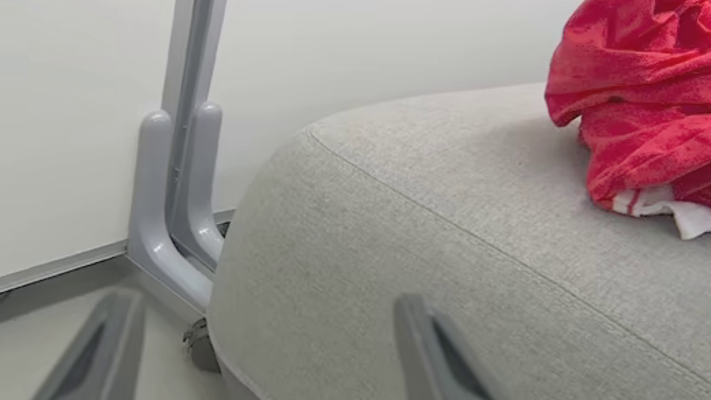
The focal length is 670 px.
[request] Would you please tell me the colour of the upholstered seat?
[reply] The upholstered seat is light grey.
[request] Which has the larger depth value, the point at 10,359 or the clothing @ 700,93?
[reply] point at 10,359
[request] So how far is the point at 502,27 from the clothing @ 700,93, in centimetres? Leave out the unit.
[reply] 85
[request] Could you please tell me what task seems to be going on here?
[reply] Picking up crumpled fabric
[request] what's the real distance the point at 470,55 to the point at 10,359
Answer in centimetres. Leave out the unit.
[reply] 89
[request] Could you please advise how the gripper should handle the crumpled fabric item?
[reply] Pinch a raised fold of the fabric gently and lift it slowly so it doesn't snag or slip.
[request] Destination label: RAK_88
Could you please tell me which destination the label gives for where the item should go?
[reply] The label gives the destination as RAK_88.
